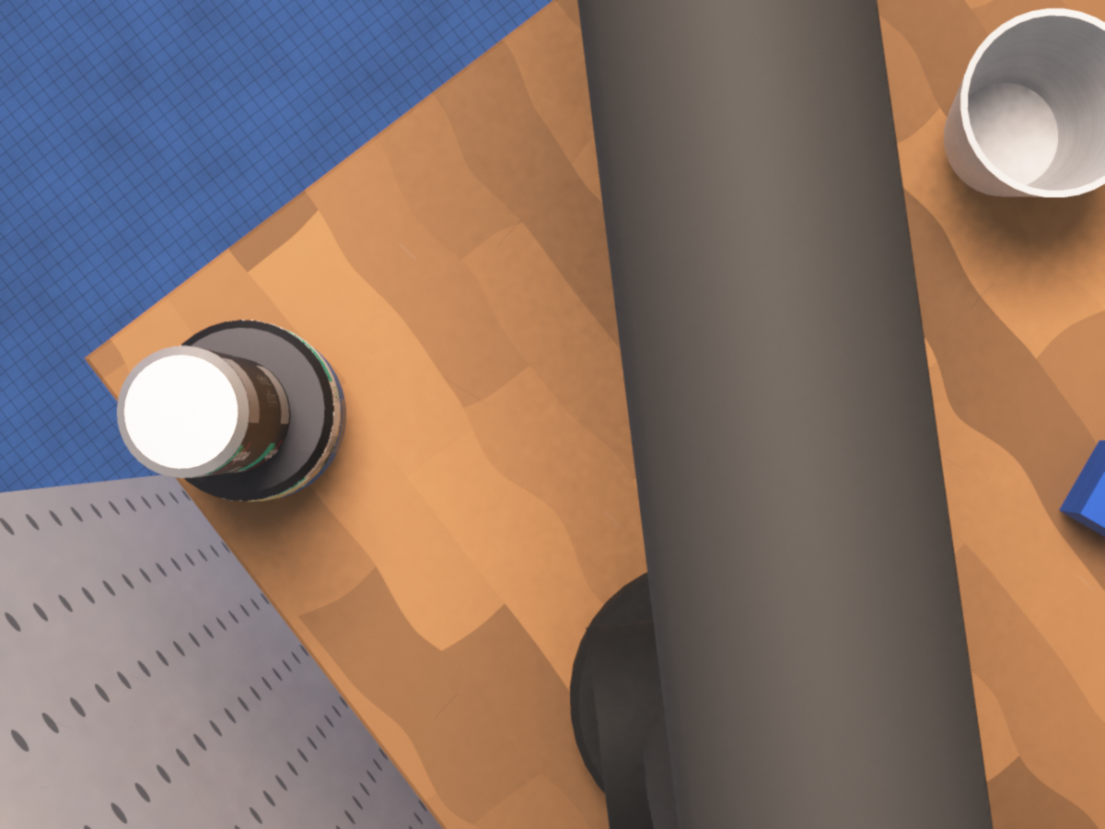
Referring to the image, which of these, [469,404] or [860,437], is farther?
[469,404]

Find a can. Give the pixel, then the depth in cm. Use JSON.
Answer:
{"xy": [202, 413], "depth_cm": 79.0}

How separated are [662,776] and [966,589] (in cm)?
29.7

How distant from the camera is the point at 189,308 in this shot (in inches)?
39.15

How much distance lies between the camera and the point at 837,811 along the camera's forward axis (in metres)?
0.470

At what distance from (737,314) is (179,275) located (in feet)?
4.928

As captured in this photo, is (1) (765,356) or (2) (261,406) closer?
(1) (765,356)

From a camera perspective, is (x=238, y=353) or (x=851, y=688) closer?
(x=851, y=688)

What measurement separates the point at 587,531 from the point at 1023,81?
0.312 meters

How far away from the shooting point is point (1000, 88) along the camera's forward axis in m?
0.991

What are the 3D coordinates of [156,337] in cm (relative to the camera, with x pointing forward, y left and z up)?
(99.4, 19.9, 3.9)

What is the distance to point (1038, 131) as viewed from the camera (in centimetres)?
99.1

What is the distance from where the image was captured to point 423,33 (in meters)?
1.929

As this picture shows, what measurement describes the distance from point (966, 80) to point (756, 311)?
1.465ft

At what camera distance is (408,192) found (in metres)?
0.995

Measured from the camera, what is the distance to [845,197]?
0.492 m

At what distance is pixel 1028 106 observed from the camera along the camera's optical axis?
3.251 feet

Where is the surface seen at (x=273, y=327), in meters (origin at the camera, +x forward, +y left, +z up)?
(0.927, 0.130, 0.041)
